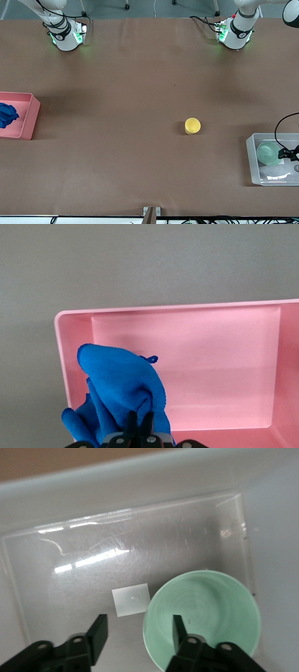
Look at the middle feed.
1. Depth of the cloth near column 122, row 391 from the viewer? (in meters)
About 0.148 m.
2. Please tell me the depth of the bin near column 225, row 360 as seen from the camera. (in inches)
About 13.8 in.
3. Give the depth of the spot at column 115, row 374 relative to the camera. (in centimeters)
About 15.1 cm.
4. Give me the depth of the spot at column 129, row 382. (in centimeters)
About 15.1 cm.
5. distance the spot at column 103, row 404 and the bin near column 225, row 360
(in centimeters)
About 25.1 cm.
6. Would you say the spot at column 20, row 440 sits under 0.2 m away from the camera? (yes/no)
No.
